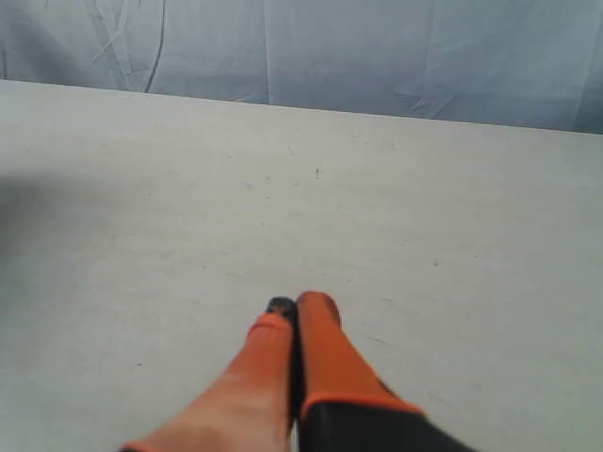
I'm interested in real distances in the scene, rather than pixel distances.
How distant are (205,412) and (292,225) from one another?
37.6cm

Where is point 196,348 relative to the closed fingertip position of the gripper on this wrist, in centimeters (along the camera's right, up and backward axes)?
(-7.2, -6.7, -20.4)

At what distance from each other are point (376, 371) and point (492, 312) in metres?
0.112

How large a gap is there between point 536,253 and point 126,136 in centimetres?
48.1

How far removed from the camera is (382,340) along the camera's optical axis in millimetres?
335

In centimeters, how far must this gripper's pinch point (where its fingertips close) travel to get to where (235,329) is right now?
23.1

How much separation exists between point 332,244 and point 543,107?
19.22 inches

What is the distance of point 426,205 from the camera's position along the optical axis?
0.480m

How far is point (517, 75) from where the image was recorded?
0.700m

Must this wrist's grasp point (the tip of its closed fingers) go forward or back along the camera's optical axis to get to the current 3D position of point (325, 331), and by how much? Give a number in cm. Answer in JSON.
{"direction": "back", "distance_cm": 2.6}

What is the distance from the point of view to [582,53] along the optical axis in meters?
0.666

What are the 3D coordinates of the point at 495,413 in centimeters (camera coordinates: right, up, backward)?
(12.1, -12.9, -29.2)

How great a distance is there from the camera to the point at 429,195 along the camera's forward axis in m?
0.497

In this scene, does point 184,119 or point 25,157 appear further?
point 184,119

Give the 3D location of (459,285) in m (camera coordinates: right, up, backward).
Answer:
(0.131, -0.066, -0.384)

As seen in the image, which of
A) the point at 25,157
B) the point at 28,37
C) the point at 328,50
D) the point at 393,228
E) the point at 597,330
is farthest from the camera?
the point at 28,37

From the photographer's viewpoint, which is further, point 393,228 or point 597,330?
point 393,228

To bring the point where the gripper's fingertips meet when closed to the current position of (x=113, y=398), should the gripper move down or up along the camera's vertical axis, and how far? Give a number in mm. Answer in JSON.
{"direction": "down", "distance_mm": 88}

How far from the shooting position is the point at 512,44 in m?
0.679

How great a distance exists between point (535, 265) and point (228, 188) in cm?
30.3

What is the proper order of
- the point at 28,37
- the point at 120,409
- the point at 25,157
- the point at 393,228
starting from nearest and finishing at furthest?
the point at 120,409 → the point at 393,228 → the point at 25,157 → the point at 28,37

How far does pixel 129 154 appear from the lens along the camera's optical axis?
547 millimetres

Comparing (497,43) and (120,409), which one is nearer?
(120,409)

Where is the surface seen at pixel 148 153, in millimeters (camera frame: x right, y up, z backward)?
(-180, 63, -553)

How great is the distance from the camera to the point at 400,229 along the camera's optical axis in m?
0.445

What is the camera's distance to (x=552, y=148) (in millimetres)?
596

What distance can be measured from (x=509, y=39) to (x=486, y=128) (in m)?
0.145
